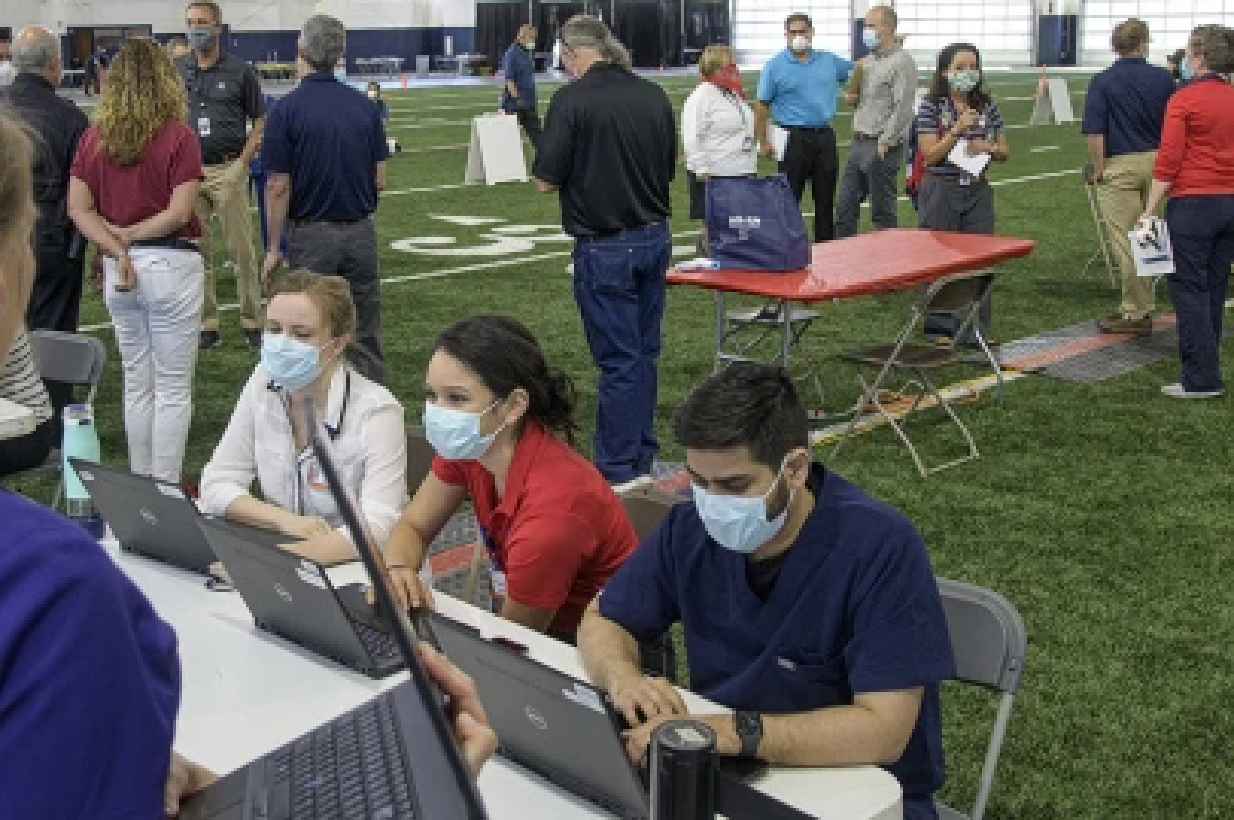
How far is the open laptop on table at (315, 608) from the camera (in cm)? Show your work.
Endpoints: (204, 520), (403, 667)
Real size ~ 45.6 cm
Apparent size = sqrt((403 - 204)**2 + (667 - 520)**2) = 247 px
Focal length ~ 1470 px
Distance = focal length * real size / apparent size = 1470 * 45.6 / 247 = 271.4 cm
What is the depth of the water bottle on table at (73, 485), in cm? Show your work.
Endpoints: (83, 403), (89, 532)
Real size ~ 33.3 cm
Apparent size = sqrt((89 - 83)**2 + (532 - 403)**2) = 129 px
Distance = focal length * real size / apparent size = 1470 * 33.3 / 129 = 379.5 cm
